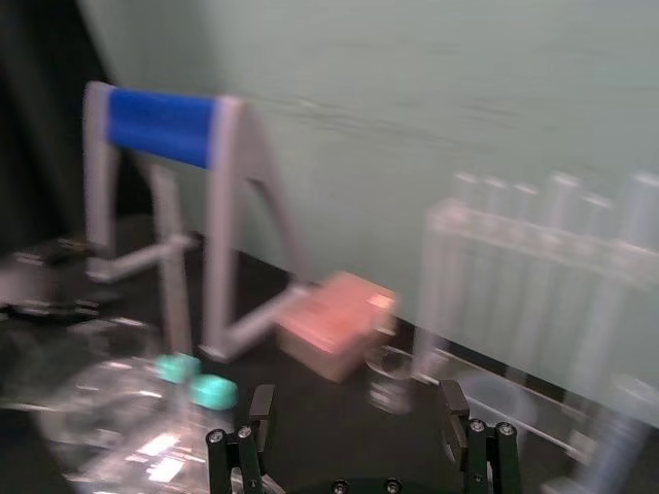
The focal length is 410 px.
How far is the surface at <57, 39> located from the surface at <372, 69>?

It's about 0.70 m.

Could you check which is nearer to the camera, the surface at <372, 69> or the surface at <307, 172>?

The surface at <372, 69> is nearer.

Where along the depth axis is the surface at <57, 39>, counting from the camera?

0.86 m, roughly.

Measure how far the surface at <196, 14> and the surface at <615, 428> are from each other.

That's roughly 1.05 m.

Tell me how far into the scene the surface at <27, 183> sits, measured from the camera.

Somewhere near 0.95 m.

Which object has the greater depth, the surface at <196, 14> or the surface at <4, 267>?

It's the surface at <196, 14>.

